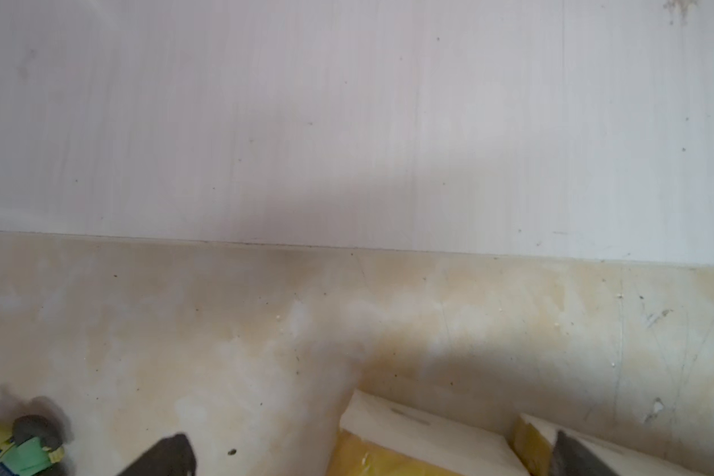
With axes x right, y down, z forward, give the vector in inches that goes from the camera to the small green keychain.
-8.0, 4.6, 8.5

